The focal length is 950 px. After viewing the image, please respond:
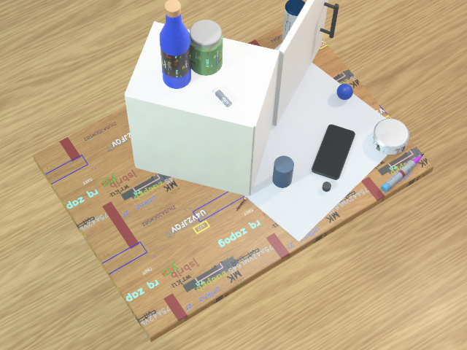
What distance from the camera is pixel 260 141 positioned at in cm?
209.6

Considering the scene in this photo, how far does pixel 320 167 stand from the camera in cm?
222.3

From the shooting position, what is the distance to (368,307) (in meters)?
2.896

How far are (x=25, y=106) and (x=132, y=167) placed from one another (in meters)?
1.130

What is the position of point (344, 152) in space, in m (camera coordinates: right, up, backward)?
(0.262, 0.052, -2.244)

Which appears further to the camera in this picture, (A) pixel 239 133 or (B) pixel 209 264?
(B) pixel 209 264

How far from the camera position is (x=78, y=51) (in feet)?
10.986

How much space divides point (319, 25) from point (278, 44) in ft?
0.543

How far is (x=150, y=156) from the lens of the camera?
2155mm

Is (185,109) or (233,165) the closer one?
(185,109)

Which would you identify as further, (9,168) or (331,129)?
(9,168)

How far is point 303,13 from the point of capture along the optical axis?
207.9cm

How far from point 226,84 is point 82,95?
4.506 ft

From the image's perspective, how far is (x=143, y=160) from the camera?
2.183m

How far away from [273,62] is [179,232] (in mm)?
442

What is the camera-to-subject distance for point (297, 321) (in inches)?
112.94

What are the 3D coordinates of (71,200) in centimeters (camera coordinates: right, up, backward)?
(-36.9, -5.9, -218.0)

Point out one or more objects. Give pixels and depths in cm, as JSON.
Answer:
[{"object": "battery", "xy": [222, 97], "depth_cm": 195.1}, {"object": "cylinder", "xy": [282, 171], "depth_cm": 214.3}]
